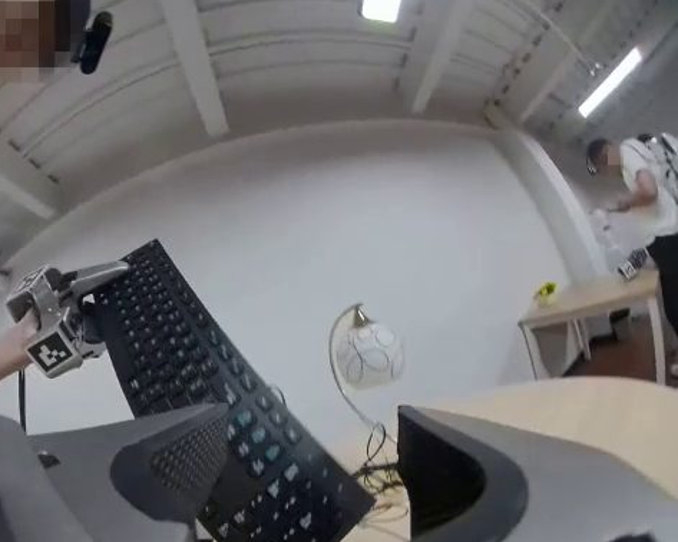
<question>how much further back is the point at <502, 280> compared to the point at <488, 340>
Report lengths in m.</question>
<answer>~0.21 meters</answer>
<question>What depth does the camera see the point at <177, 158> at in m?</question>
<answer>~1.23 meters</answer>
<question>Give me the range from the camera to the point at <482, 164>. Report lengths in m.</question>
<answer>~2.00 meters</answer>
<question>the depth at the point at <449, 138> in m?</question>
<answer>~2.03 meters</answer>
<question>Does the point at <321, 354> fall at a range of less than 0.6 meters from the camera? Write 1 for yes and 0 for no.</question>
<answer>0</answer>
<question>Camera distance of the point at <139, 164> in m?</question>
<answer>~1.16 meters</answer>
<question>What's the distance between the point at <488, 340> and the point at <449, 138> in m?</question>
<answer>~1.97 meters</answer>
